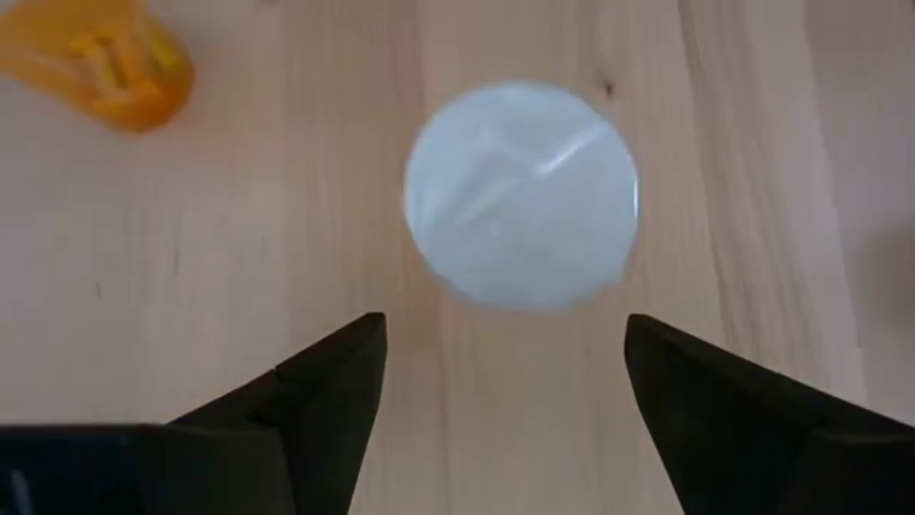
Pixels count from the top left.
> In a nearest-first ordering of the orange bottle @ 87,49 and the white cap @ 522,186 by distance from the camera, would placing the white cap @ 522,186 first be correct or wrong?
Correct.
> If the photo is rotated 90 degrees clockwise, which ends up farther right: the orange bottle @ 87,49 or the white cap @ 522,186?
The orange bottle.
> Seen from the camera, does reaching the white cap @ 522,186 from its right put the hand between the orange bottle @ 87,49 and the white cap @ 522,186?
No.
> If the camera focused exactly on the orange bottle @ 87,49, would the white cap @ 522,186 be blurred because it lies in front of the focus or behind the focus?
In front of the focus.
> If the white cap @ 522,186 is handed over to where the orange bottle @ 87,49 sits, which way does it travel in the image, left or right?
Left.
